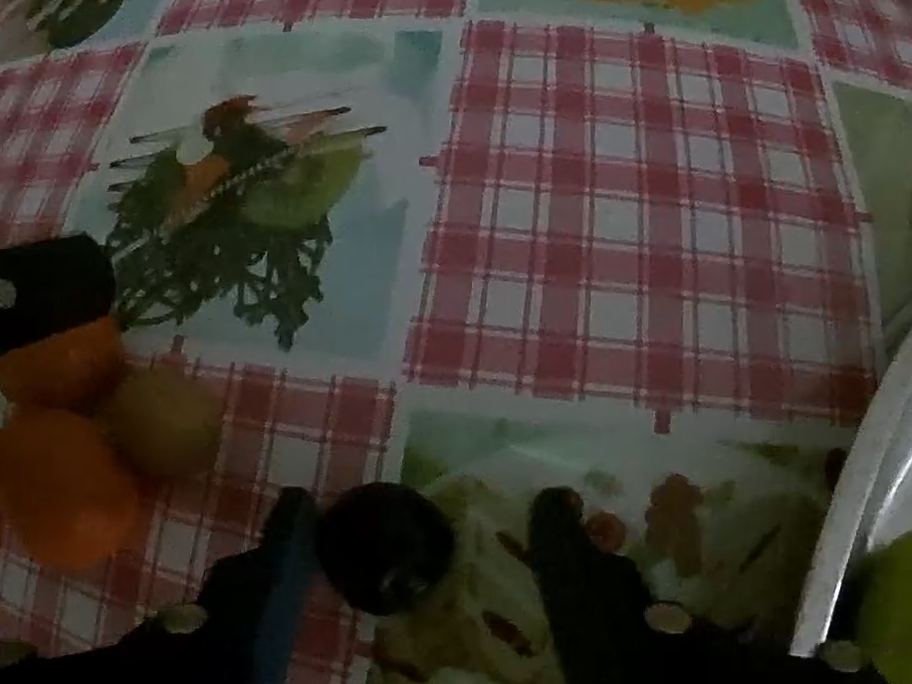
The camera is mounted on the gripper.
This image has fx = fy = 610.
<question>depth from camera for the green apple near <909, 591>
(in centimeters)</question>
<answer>I'd say 8.5 centimeters.</answer>
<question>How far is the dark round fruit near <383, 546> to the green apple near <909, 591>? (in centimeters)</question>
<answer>Straight line: 10.9 centimeters.</answer>
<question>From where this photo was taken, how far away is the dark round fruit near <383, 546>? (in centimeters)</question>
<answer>Somewhere near 11.3 centimeters.</answer>
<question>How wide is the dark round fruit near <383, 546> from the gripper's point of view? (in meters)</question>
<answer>Close to 0.026 meters.</answer>
